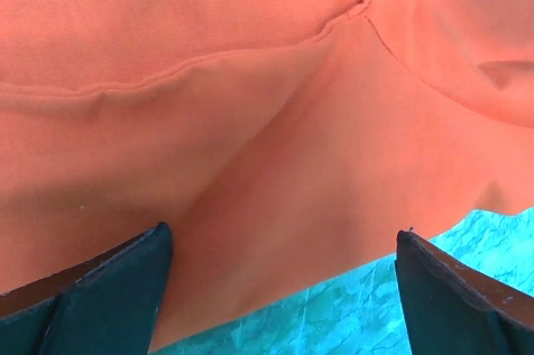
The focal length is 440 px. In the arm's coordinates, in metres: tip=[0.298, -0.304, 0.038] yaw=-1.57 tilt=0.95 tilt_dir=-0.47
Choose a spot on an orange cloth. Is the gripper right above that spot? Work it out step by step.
Orange cloth: at (295, 89)
Going straight down, the gripper lands at: (254, 229)
Error right in the picture ≈ 0.017 m
Error up in the picture ≈ 0.054 m
Picture right, in the arm's axes = (cos(yaw), sin(yaw)) = (cos(-1.57), sin(-1.57)) = (0.001, -1.000)
Picture up, in the arm's axes = (-sin(yaw), cos(yaw)) = (1.000, 0.001)
Move = error right × picture right + error up × picture up = 0.017 × (0.001, -1.000) + 0.054 × (1.000, 0.001) = (0.054, -0.017) m
Target = tip + move = (0.298, -0.304) + (0.054, -0.017) = (0.352, -0.321) m
Length of the move = √(0.054² + (-0.017)²) = 0.057 m
Lined up (within 0.02 m)? 0.057 ≥ 0.02, so no
